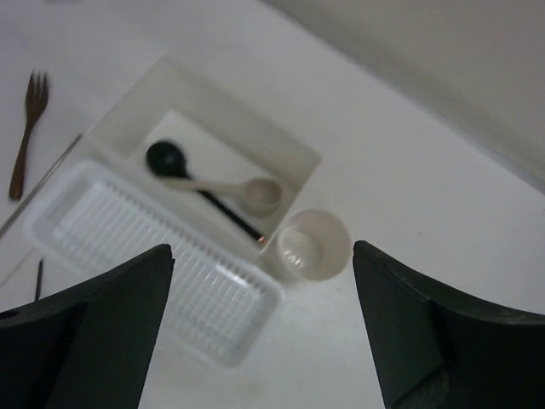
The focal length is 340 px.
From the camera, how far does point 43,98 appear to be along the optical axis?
1.345 feet

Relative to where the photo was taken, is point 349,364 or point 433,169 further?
point 433,169

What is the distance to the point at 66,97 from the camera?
1.369 feet

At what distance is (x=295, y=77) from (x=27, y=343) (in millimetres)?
474

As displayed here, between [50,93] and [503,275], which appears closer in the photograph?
[50,93]

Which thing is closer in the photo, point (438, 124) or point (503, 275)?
point (503, 275)

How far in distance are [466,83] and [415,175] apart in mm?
144

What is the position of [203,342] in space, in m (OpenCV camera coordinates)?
(-0.078, 0.149, 0.369)

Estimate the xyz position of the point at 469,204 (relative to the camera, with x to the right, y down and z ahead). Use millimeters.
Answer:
(277, -3, 473)

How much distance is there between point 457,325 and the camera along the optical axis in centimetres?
6.6

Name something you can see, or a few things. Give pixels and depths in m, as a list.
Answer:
- perforated basket [209,285]: 0.383 m
- round cream cup [315,244]: 0.415 m
- cream spoon [230,185]: 0.417 m
- white box [255,141]: 0.393 m
- dark spoon [167,159]: 0.392 m

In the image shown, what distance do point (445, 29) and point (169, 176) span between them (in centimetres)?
38.8

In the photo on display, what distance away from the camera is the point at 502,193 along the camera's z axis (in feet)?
1.599

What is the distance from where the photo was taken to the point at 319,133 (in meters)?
0.464

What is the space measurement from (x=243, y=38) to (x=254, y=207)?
25.5 cm

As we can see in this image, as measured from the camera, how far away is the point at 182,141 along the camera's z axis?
1.392 feet

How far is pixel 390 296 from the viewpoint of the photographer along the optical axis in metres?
0.104

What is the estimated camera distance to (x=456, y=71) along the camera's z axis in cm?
45.5
